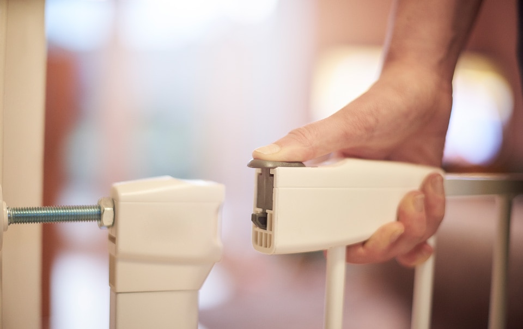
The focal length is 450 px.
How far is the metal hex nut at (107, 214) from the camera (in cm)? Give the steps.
Opposite edges: (105, 197), (106, 228)
Physical size ≈ 2.3 cm
Apparent size = √((106 - 105)² + (228 - 197)²) = 31 px
Distance = focal length · physical size / apparent size = 450 · 2.3 / 31 = 33.4 cm
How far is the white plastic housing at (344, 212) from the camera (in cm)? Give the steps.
Opposite edges: (256, 173), (439, 170)
Physical size ≈ 14.6 cm
Apparent size = √((439 - 256)² + (173 - 170)²) = 183 px
Distance = focal length · physical size / apparent size = 450 · 14.6 / 183 = 35.9 cm
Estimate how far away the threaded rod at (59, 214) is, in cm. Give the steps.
Opposite edges: (7, 216), (101, 212)
Physical size ≈ 6.6 cm
Apparent size = √((101 - 7)² + (216 - 212)²) = 94 px
Distance = focal length · physical size / apparent size = 450 · 6.6 / 94 = 31.6 cm
